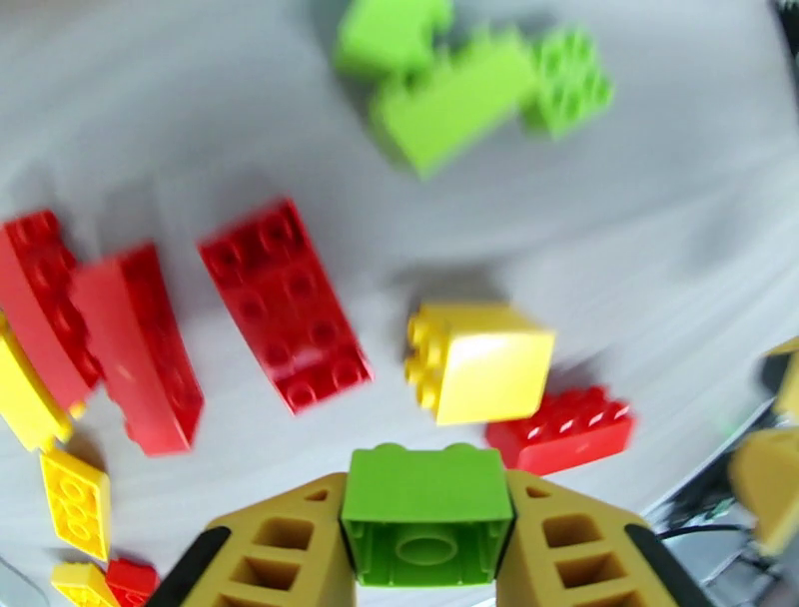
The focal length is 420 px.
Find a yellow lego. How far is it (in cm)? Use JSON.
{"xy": [480, 360], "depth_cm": 12.5}
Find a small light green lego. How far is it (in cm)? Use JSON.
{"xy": [426, 490], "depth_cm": 6.8}
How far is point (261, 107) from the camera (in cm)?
11.4
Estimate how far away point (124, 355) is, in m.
0.093
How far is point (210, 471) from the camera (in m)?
0.144
